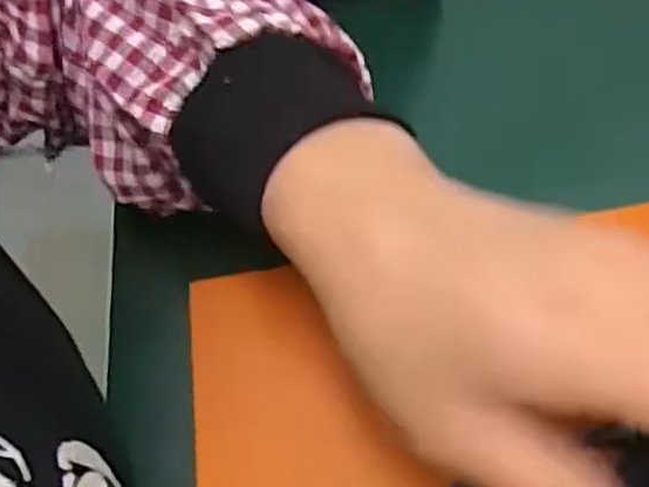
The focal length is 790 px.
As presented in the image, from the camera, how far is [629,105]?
684 millimetres

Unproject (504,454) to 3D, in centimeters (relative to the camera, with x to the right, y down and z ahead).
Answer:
(4.6, 5.3, 19.3)

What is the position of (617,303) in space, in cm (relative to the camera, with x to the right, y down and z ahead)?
(6.9, 1.4, 17.9)

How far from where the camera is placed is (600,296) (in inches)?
7.04

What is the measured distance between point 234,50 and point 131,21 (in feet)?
0.14

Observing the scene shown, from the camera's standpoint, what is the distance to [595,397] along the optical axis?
0.18 meters

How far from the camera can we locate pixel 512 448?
0.630ft

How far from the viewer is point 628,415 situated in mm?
178

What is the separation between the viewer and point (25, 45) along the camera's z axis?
291 millimetres

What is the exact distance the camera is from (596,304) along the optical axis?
17.8 cm

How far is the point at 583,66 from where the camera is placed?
0.67 meters

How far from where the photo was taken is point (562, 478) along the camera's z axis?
0.19 m

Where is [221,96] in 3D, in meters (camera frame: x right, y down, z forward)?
(-0.031, -0.046, 0.257)
